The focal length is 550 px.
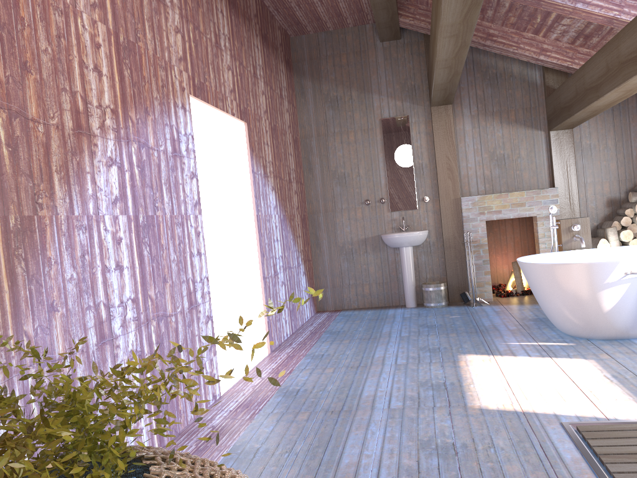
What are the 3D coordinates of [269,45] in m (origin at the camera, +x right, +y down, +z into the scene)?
(-0.55, -2.17, 6.19)

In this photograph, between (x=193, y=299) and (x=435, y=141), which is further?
(x=435, y=141)

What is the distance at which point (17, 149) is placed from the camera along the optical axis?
2.18 m

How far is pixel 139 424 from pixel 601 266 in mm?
3406

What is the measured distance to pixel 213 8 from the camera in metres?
4.53

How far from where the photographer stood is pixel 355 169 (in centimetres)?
717

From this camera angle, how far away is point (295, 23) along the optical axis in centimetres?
678

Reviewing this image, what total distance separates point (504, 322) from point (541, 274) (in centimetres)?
114

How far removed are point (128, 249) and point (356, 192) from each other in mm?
4573

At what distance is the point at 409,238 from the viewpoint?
21.8 feet

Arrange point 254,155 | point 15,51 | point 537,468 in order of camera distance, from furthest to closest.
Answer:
1. point 254,155
2. point 537,468
3. point 15,51

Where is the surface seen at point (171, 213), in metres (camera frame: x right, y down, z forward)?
(-0.92, -0.16, 3.44)

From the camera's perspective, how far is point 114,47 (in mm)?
2967

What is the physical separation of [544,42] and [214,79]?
3.79m

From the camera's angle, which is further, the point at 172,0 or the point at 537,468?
the point at 172,0

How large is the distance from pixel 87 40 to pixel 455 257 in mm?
5201

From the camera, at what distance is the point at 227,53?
477 centimetres

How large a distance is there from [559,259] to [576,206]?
171cm

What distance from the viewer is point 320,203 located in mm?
7274

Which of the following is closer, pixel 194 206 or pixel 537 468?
pixel 537 468

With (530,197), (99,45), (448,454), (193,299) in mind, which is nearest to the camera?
(448,454)

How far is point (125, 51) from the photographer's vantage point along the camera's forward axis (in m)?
3.08

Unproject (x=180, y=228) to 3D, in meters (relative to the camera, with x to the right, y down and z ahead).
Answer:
(-0.89, -0.07, 3.54)
